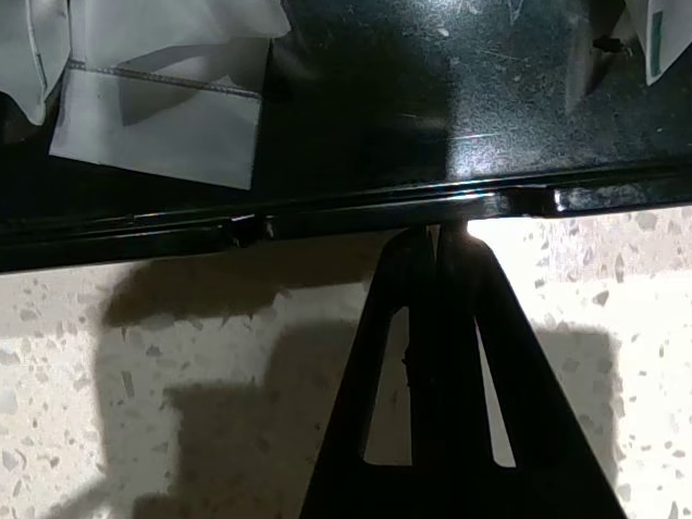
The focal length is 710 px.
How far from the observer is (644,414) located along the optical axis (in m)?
0.15

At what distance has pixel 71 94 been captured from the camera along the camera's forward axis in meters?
0.15

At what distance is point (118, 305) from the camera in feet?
0.52

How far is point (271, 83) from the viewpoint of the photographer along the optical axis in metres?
0.15

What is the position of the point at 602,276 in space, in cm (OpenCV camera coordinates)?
(5.7, 0.4, 15.4)

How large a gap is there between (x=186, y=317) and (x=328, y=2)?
0.245ft

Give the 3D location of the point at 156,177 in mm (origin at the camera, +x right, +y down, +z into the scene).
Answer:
(-40, -17, 151)

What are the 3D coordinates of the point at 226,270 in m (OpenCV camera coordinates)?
(-0.027, 0.003, 0.158)

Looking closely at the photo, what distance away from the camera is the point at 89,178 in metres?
0.15

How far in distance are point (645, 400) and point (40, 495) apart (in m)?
0.14

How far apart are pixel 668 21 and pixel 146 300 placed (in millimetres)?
125

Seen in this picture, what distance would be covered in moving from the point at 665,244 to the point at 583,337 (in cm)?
2.8

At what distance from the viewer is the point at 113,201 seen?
152 millimetres

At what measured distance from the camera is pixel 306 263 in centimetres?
15.7

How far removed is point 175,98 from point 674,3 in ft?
0.33

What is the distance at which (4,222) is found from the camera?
153 millimetres

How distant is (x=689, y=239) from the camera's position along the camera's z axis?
15.3 centimetres

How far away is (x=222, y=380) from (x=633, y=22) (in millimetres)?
117
